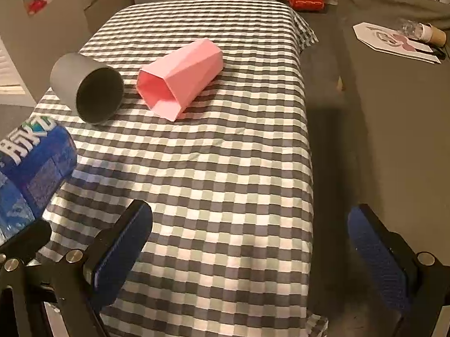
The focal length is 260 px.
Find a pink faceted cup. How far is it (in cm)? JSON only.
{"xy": [181, 76], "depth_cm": 24.9}
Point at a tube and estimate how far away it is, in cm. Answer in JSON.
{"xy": [433, 35], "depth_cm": 77.6}
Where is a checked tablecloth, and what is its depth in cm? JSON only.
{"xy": [218, 168], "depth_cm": 23.7}
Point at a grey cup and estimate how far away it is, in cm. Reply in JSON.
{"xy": [89, 87], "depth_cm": 26.6}
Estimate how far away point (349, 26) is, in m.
0.868
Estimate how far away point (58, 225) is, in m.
0.188
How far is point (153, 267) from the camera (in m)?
0.177
